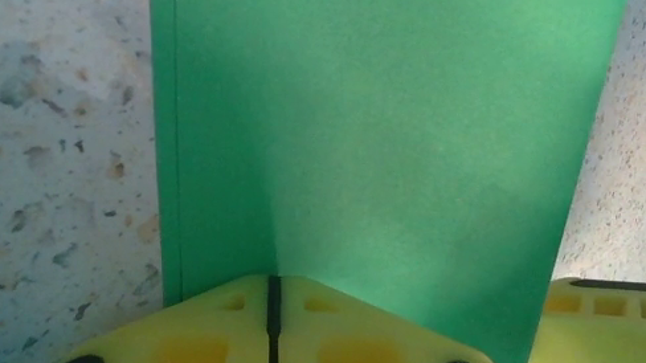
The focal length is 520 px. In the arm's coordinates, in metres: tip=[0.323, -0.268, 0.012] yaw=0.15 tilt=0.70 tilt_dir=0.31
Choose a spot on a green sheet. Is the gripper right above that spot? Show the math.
Green sheet: at (375, 138)
Where the gripper would land: (266, 294)
Error right in the image ≈ 0.018 m
Error up in the image ≈ 0.030 m
Image right, in the arm's axes = (cos(yaw), sin(yaw)) = (cos(0.15), sin(0.15)) = (0.989, 0.149)
Image up, in the arm's axes = (-sin(yaw), cos(yaw)) = (-0.149, 0.989)
Move = error right × image right + error up × image up = 0.018 × (0.989, 0.149) + 0.030 × (-0.149, 0.989) = (0.013, 0.032) m
Goal = tip + move = (0.323, -0.268) + (0.013, 0.032) = (0.336, -0.236) m
Length of the move = √(0.013² + 0.032²) = 0.035 m
Lined up (within 0.02 m)? 0.035 ≥ 0.02, so no
